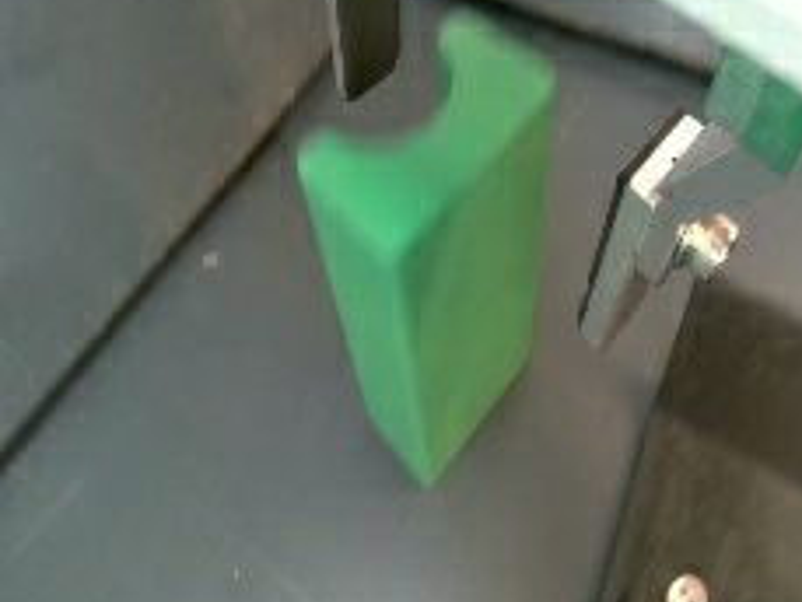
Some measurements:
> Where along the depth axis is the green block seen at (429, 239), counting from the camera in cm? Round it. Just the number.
12
